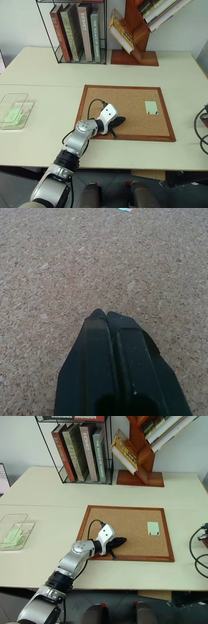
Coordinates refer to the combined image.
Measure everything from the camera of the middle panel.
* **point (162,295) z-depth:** 12.2 centimeters
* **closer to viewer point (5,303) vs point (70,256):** point (5,303)
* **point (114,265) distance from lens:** 13.4 centimeters
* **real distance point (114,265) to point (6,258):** 6.3 centimeters
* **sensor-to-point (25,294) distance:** 12.0 centimeters
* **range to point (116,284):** 12.6 centimeters
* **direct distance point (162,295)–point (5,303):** 7.8 centimeters
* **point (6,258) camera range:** 13.6 centimeters
